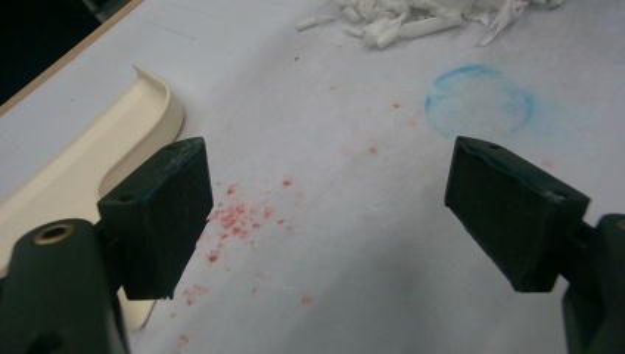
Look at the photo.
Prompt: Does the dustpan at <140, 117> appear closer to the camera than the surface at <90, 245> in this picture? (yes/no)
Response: No.

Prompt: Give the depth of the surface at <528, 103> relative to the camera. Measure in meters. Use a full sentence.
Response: The z-distance from the camera to the surface at <528, 103> is 0.142 meters.

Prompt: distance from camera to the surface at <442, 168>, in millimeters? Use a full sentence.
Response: The distance from the camera to the surface at <442, 168> is 139 millimeters.

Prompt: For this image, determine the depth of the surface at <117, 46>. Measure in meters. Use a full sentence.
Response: The distance from the camera to the surface at <117, 46> is 0.325 meters.

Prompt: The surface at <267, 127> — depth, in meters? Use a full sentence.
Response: The surface at <267, 127> is at a depth of 0.188 meters.

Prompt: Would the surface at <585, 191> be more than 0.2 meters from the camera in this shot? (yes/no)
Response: No.

